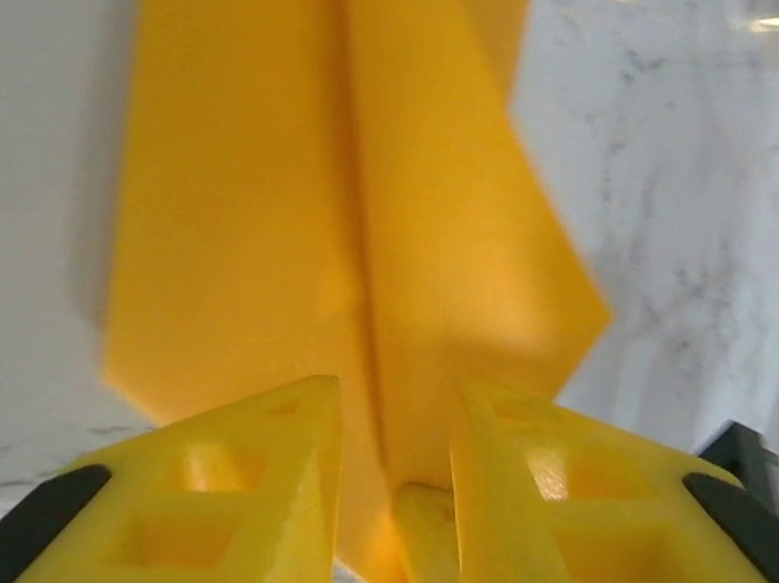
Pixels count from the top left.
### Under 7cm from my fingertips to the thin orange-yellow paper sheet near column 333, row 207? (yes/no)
yes

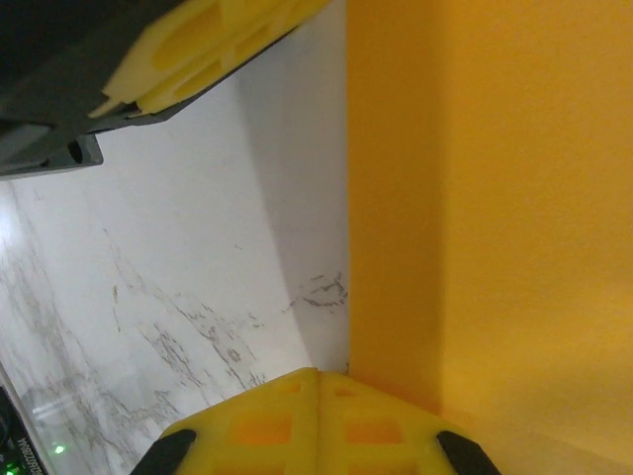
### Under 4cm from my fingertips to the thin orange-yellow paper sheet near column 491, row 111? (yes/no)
no

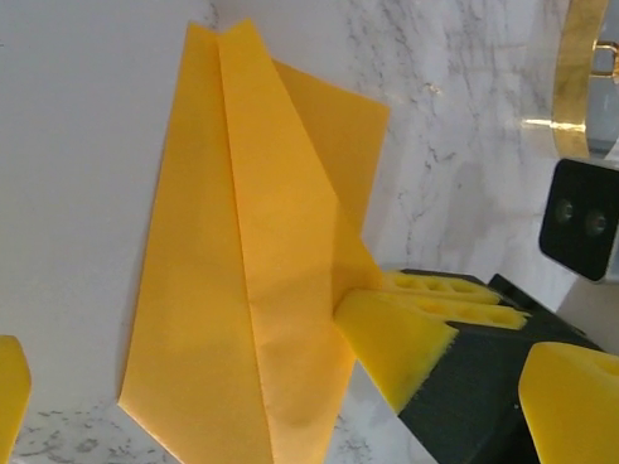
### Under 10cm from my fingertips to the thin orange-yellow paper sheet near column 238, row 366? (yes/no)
yes

